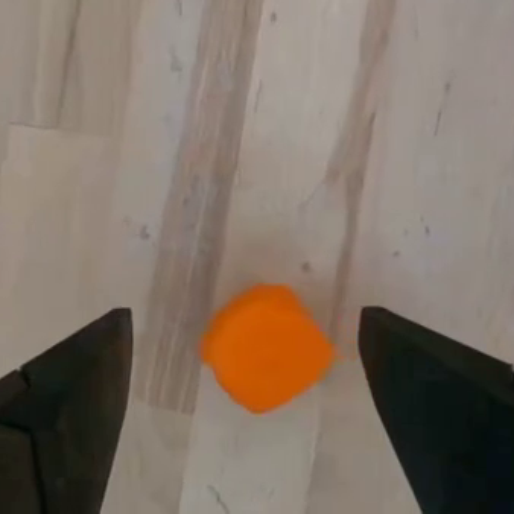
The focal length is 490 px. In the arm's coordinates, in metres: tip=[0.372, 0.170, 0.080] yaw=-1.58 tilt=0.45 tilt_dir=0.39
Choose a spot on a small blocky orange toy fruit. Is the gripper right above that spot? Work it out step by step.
Small blocky orange toy fruit: at (266, 345)
Where the gripper would land: (257, 308)
Error right in the picture ≈ 0.003 m
Error up in the picture ≈ -0.012 m
Picture right, in the arm's axes = (cos(yaw), sin(yaw)) = (cos(-1.58), sin(-1.58)) = (-0.009, -1.000)
Picture up, in the arm's axes = (-sin(yaw), cos(yaw)) = (1.000, -0.009)
Move = error right × picture right + error up × picture up = 0.003 × (-0.009, -1.000) + (-0.012) × (1.000, -0.009) = (-0.012, -0.003) m
Target = tip + move = (0.372, 0.170) + (-0.012, -0.003) = (0.360, 0.167) m
Distance to move = √((-0.012)² + (-0.003)²) = 0.012 m
Lined up (within 0.02 m)? 0.012 < 0.02, so yes
